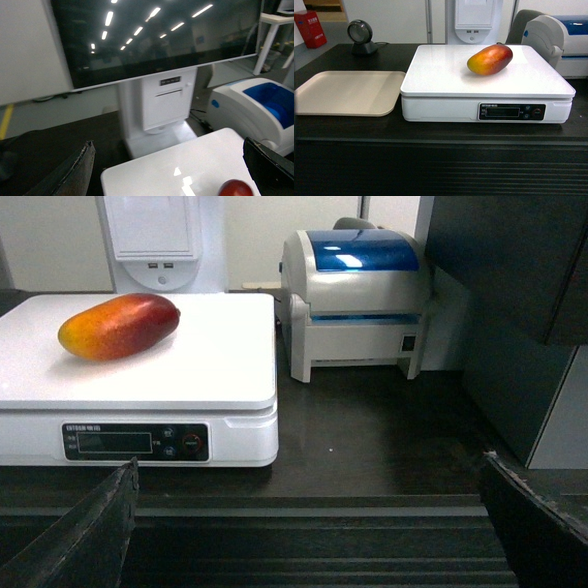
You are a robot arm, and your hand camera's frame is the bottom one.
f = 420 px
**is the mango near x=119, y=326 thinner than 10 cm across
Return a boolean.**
True

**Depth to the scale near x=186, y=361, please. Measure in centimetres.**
42.6 cm

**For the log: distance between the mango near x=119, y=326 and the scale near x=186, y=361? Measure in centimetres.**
7.2 cm

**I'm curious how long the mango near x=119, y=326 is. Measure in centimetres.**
11.6 cm

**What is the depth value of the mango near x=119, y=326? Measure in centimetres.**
40.4 cm

